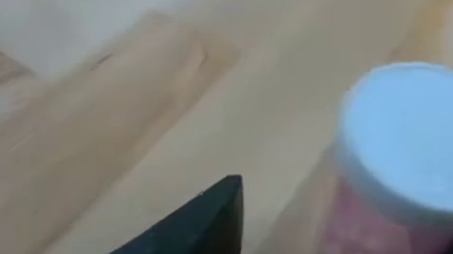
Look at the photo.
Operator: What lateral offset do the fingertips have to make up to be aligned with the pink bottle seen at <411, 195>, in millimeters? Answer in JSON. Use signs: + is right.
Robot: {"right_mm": 7}
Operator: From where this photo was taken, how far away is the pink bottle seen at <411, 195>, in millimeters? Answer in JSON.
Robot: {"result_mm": 58}
